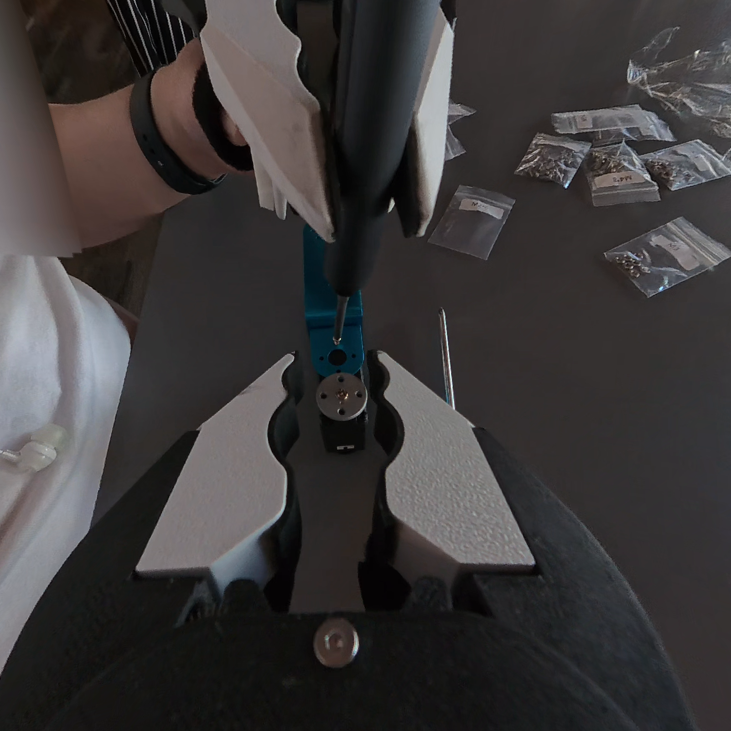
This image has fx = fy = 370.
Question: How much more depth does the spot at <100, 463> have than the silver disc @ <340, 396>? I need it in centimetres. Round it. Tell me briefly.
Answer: Approximately 3 cm.

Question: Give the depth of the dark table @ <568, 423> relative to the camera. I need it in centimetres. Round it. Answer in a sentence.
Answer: I'd estimate 20 cm.

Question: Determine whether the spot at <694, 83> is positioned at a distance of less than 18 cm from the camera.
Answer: No

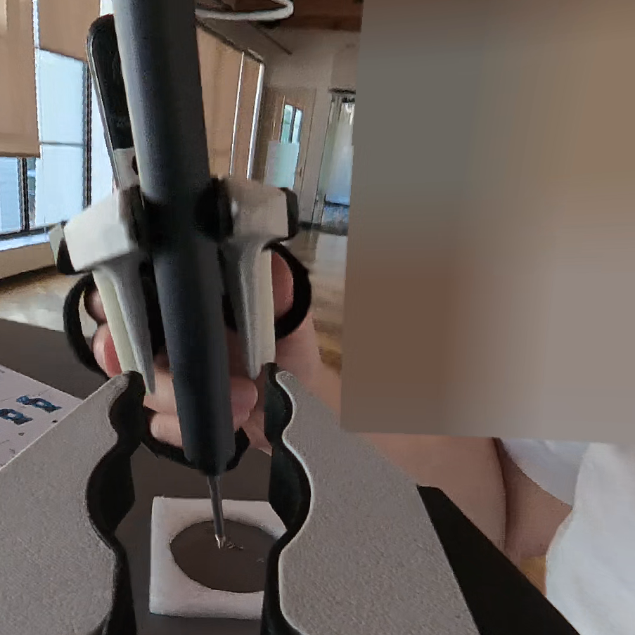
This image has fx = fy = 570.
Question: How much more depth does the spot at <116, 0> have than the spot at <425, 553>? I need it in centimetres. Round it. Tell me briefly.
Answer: Approximately 4 cm.

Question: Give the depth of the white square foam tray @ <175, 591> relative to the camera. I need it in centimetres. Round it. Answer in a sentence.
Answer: I'd estimate 33 cm.

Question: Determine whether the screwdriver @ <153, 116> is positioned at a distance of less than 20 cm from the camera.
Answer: Yes

